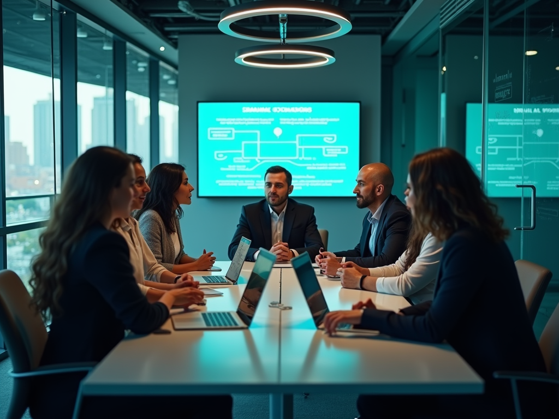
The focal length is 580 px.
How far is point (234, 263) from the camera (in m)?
3.381
